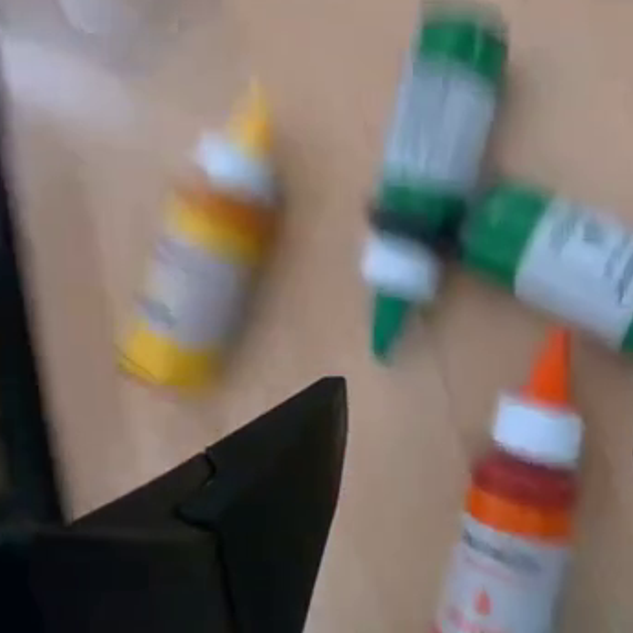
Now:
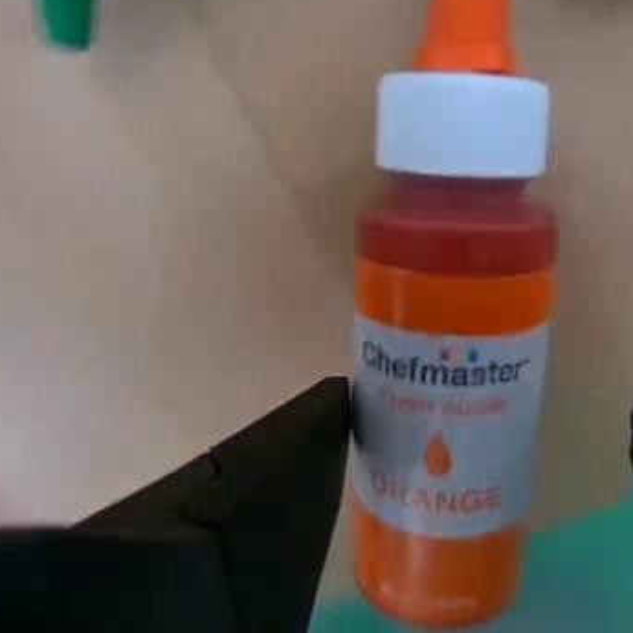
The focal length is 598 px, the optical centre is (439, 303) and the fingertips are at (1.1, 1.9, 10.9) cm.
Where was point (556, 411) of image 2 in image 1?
[573, 606]
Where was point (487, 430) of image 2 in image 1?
[516, 596]
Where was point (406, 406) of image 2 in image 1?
[474, 568]
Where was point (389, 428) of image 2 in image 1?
[464, 580]
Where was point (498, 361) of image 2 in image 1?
[529, 554]
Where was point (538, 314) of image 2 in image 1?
[559, 532]
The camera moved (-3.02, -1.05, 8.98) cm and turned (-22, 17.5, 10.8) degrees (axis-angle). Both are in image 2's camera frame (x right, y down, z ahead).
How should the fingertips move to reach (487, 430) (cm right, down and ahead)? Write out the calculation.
Match in image 1: (516, 596)
Lens distortion: small
With the camera's turn undone = (516, 596) rotated by (22, -17.5, -10.8) degrees = (360, 345)
Disparity in x = 360 - 487 = -127 px
Pixels from centre = 360 - 439 = -79 px
Depth = (focal length * move right - pixels from centre * move ahead) / disparity = (598 * (-3.02) - (-79) * 8.98) / (-127) = (-1805.96 - (-709.42)) / (-127) = -1096.54 / (-127) = 8.6 cm
Right of the camera = (x - centre x) * depth / focal length = (487 - 439) * 8.6 / 598 = 0.7 cm
Down from the camera = (y - centre y) * depth / focal length = (430 - 303) * 8.6 / 598 = 1.8 cm
Offset = (right, down, depth) - fingertips = (0.7, 1.8, 8.6) - (1.1, 1.9, 10.9) = (-0.4, -0.1, -2.3) cm
Between the fingers? yes
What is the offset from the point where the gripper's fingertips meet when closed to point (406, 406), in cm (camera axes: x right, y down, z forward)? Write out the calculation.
Match in image 1: (474, 568)
Lens distortion: small
With the camera's turn undone = (474, 568) rotated by (22, -17.5, -10.8) degrees = (318, 332)
Disparity in x = 318 - 406 = -88 px
Pixels from centre = 318 - 439 = -121 px
Depth = (focal length * move right - pixels from centre * move ahead) / disparity = (598 * (-3.02) - (-121) * 8.98) / (-88) = (-1805.96 - (-1086.58)) / (-88) = -719.38 / (-88) = 8.2 cm
Right of the camera = (x - centre x) * depth / focal length = (406 - 439) * 8.2 / 598 = -0.5 cm
Down from the camera = (y - centre y) * depth / focal length = (406 - 303) * 8.2 / 598 = 1.4 cm
Offset = (right, down, depth) - fingertips = (-0.5, 1.4, 8.2) - (1.1, 1.9, 10.9) = (-1.6, -0.5, -2.7) cm
Between the fingers? maybe
